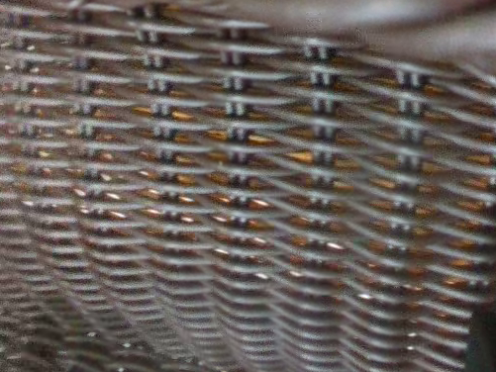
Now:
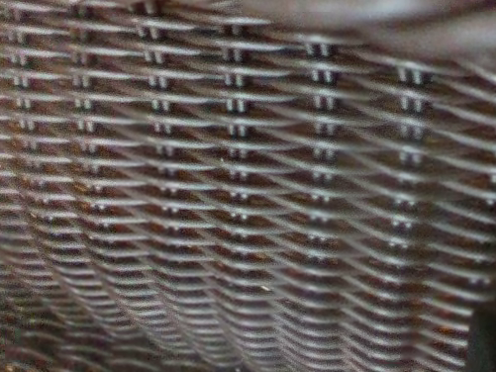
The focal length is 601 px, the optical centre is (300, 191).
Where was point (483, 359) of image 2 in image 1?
on the gripper
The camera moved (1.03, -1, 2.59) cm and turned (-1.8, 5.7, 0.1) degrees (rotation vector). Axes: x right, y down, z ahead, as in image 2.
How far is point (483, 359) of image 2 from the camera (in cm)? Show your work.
Match in image 1: it moves with the camera, so can't triangulate
Depth ≈ 10.7 cm
